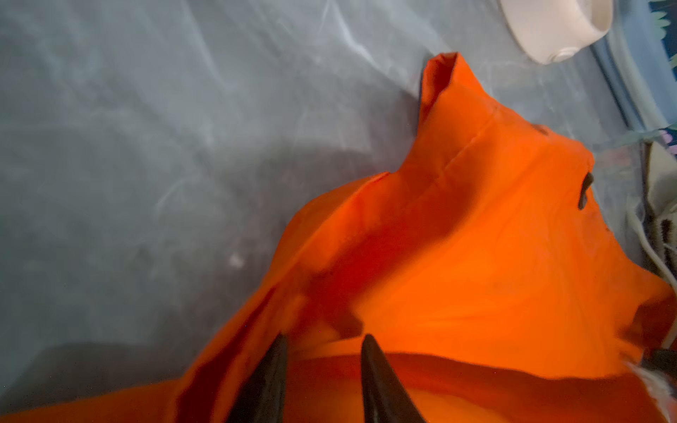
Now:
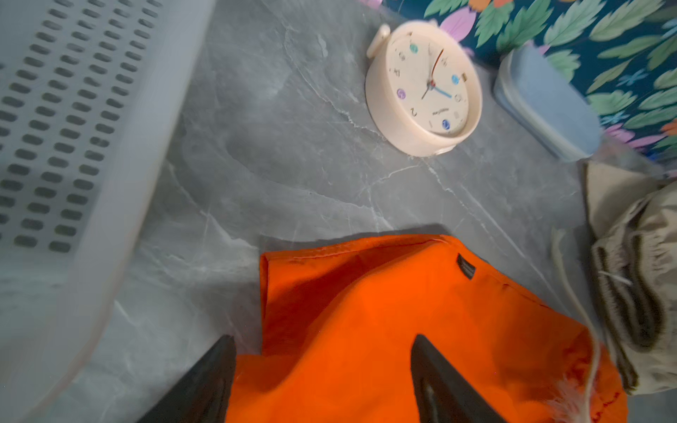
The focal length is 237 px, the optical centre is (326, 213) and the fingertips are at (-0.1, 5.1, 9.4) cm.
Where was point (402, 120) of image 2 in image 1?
out of view
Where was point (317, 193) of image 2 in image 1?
[443, 39]
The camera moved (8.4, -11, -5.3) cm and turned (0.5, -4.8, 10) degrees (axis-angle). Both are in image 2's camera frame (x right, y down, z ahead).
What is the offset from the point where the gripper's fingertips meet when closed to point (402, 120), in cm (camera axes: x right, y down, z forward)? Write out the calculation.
Same point in image 1: out of view, so can't triangulate
Estimated depth ≈ 22.3 cm
Right of the camera ≈ 7.2 cm
Down from the camera ≈ -8.2 cm
Offset = (right, down, depth) - fingertips = (7.2, -8.2, 22.3) - (-0.1, 5.1, 9.4) = (7.3, -13.3, 12.9) cm
Is that point where the fingertips would close? no
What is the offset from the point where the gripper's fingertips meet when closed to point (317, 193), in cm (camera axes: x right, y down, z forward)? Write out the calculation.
Same point in image 1: (443, 39)
Lens distortion: small
Corrected for the turn = (443, 39) rotated by (-0.5, 4.8, -10) degrees = (434, 15)
Shift in y = 15 - 193 = -178 px
Pixels from centre = 15 - 213 = -198 px
Depth = (focal length × move down - pixels from centre × move ahead) / shift = (237 × (-11) - (-198) × (-5.3)) / (-178) = (-2607 - 1049.4) / (-178) = -3656.4 / (-178) = 20.5 cm
Right of the camera = (x - centre x) × depth / focal length = (317 - 326) × 20.5 / 237 = -0.8 cm
Down from the camera = (y - centre y) × depth / focal length = (193 - 213) × 20.5 / 237 = -1.7 cm
Offset = (right, down, depth) - fingertips = (-0.8, -1.7, 20.5) - (-0.1, 5.1, 9.4) = (-0.7, -6.8, 11.1) cm
Is that point where the fingertips would close? no
